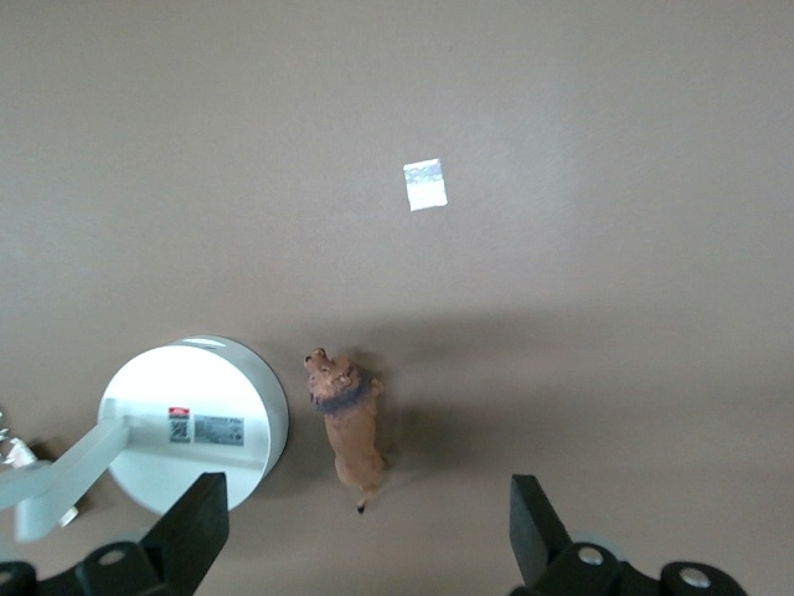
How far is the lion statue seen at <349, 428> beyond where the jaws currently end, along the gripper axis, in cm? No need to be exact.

11 cm ahead.

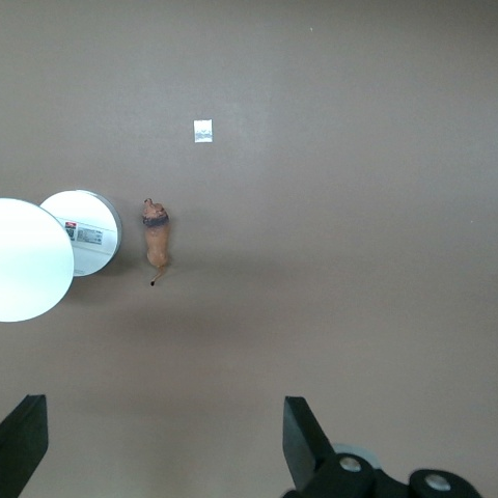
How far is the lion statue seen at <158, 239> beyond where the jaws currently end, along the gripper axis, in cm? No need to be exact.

37 cm ahead.

